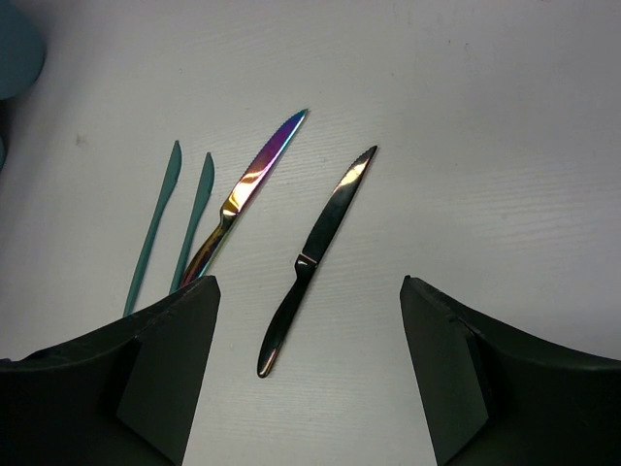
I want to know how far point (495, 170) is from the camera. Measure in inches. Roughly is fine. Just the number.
11
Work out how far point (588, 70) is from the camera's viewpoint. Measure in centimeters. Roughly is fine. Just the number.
25
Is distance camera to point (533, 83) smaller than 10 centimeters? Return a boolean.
False
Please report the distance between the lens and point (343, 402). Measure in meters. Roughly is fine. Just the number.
0.31
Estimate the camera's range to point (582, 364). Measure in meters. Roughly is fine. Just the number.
0.06
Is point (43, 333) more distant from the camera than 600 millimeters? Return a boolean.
False
